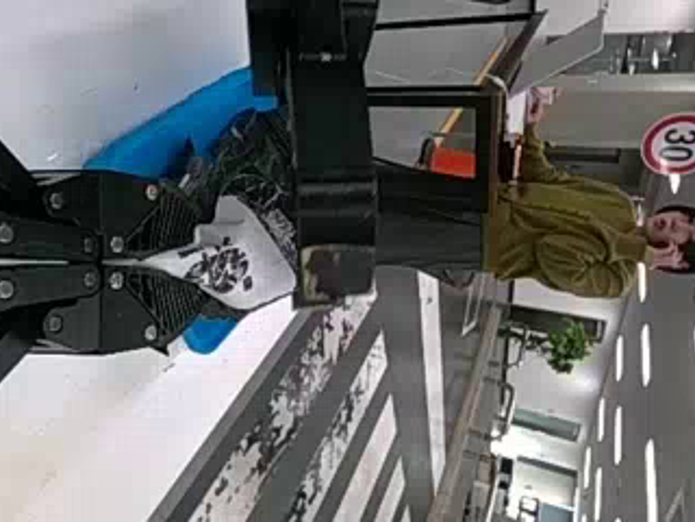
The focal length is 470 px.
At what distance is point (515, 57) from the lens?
1.326 metres

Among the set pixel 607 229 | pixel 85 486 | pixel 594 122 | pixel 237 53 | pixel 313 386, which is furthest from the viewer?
pixel 594 122

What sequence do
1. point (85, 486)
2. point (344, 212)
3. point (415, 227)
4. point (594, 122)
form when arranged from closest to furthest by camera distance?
point (344, 212) → point (85, 486) → point (415, 227) → point (594, 122)

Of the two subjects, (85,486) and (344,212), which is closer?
(344,212)

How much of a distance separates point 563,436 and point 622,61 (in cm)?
662.0

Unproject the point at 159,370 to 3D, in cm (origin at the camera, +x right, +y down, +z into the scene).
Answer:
(-21.4, 12.5, 54.1)

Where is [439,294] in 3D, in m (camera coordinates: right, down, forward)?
(0.948, 0.346, 4.829)

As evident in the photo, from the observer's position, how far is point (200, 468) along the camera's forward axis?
6.005 ft

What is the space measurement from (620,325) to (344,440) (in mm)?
6349

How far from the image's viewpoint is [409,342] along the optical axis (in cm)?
406.9

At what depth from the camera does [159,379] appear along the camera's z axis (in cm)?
54.3

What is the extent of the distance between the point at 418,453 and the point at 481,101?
14.201ft

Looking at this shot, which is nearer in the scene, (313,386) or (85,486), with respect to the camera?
(85,486)

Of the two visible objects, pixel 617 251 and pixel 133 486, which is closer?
pixel 133 486

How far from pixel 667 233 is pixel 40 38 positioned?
1421mm

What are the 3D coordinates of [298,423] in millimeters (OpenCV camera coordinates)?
(-255, 850, 2482)

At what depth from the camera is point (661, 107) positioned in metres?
4.405

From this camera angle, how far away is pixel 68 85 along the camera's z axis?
0.400 m

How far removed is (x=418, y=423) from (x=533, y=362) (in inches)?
182.03

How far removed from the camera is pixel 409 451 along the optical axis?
449.7cm

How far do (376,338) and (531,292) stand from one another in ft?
18.337

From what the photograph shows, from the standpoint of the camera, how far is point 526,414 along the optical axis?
9262mm

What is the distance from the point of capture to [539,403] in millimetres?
8940
